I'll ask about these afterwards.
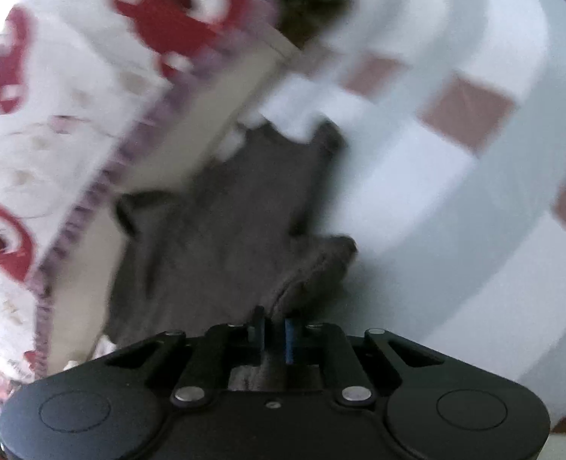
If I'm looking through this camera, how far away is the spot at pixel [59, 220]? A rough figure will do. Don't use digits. four hundred forty-nine millimetres
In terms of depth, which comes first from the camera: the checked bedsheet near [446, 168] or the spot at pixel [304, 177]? the checked bedsheet near [446, 168]
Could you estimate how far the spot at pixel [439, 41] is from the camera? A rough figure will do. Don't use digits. two hundred fifteen millimetres
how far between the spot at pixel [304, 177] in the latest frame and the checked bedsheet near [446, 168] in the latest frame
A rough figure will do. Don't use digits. one hundred twenty-six millimetres
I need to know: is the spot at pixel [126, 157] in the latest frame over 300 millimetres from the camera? yes
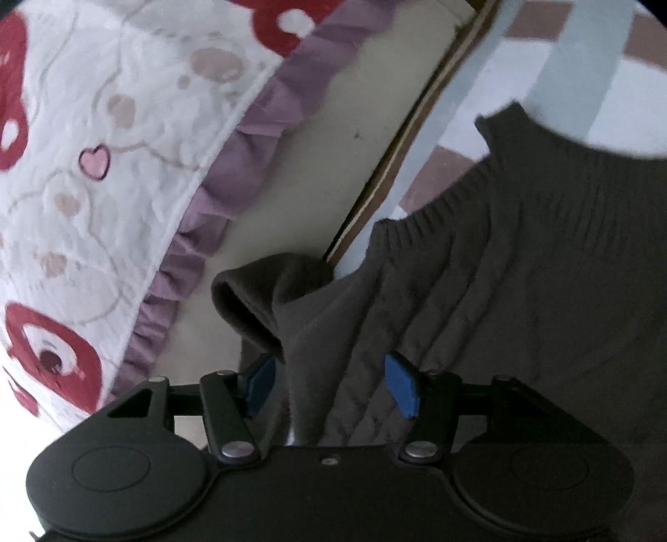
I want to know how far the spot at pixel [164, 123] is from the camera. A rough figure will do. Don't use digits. two hundred fifteen millimetres
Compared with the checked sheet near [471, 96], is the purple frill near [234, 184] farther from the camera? yes
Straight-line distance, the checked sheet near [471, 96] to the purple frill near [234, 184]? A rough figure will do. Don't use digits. two hundred twenty-two millimetres
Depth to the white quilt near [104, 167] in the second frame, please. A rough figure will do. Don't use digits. two hundred twenty-two millimetres
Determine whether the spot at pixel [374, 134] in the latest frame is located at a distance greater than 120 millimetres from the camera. yes
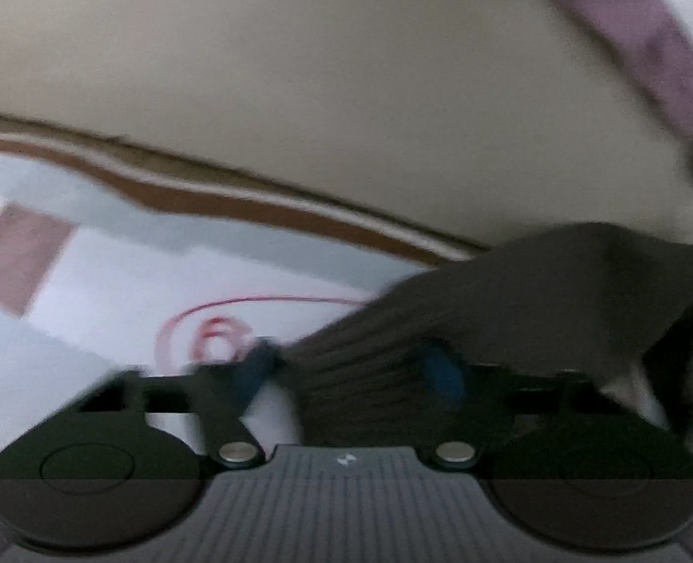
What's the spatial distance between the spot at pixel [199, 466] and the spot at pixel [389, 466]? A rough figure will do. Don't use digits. thirty-four millimetres
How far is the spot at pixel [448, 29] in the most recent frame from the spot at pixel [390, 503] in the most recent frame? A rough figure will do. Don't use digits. two hundred one millimetres
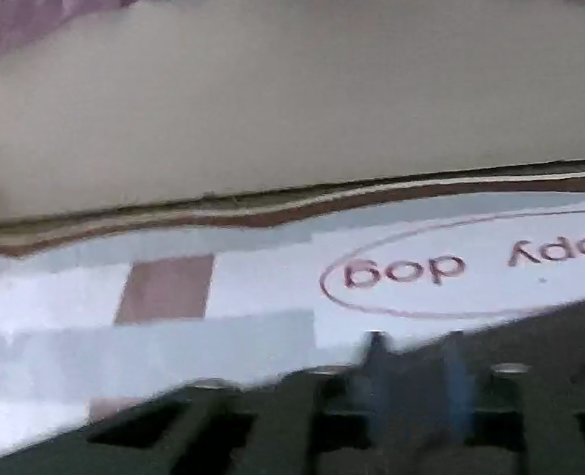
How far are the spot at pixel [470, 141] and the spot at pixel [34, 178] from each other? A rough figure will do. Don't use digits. three hundred eighty-six millimetres
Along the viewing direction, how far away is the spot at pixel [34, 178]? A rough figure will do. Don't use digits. four hundred forty-nine millimetres
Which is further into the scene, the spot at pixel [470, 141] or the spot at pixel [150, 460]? the spot at pixel [470, 141]
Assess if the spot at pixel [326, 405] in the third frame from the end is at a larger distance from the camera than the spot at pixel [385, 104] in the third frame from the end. no
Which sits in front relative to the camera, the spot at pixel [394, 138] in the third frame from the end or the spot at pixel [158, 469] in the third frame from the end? the spot at pixel [158, 469] in the third frame from the end
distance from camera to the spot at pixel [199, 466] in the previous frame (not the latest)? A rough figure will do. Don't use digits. fifty-eight millimetres
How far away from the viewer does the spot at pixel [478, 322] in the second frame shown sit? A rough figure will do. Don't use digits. one hundred fifty-eight millimetres
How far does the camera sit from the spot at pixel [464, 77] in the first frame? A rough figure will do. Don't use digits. one hundred eighty-three millimetres
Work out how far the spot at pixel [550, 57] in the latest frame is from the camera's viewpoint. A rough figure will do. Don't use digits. three hundred eighty-four millimetres
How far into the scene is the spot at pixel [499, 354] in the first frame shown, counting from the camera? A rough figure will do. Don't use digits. one hundred three millimetres
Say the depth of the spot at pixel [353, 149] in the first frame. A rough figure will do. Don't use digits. two hundred fifty millimetres
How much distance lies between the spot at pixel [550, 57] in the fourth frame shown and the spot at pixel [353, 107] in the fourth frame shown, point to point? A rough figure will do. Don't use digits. one hundred sixty-six millimetres
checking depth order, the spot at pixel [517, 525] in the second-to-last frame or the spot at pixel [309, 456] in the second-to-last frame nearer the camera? the spot at pixel [517, 525] in the second-to-last frame
